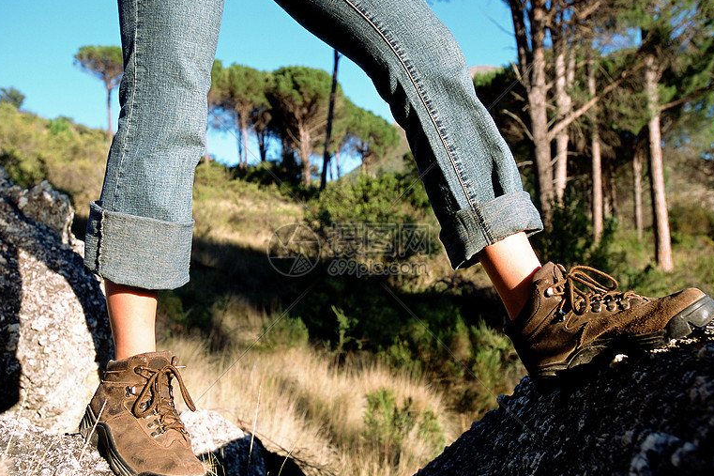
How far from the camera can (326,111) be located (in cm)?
2175

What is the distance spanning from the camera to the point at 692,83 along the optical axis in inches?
439

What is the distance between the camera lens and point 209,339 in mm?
3622

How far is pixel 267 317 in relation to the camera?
468 centimetres

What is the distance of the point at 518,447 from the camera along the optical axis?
0.99 metres

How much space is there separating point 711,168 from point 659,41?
11.2 m

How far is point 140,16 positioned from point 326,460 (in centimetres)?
207

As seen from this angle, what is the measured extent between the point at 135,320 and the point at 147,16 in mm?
672

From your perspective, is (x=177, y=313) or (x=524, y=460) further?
(x=177, y=313)

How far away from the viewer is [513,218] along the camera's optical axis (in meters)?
0.93

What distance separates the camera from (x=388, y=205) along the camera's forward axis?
563cm

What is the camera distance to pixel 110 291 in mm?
1049

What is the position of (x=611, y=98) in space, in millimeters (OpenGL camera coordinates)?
(4415, 2424, -8264)

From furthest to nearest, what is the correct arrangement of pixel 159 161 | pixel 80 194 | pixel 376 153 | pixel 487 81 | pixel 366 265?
pixel 376 153 > pixel 487 81 > pixel 80 194 > pixel 366 265 > pixel 159 161

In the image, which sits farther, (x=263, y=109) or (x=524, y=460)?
(x=263, y=109)

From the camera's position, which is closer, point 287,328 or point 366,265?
point 287,328

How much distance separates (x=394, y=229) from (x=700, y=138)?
13038 mm

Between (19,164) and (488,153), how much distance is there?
9911 mm

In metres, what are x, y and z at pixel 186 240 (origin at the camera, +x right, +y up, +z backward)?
(-0.39, -0.01, -1.07)

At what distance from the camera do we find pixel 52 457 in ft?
3.30

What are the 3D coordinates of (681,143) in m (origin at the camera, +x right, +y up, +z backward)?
(10.34, 3.01, -15.16)

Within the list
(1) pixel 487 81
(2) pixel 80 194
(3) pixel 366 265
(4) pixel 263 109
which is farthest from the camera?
(4) pixel 263 109

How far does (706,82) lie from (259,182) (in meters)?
13.9
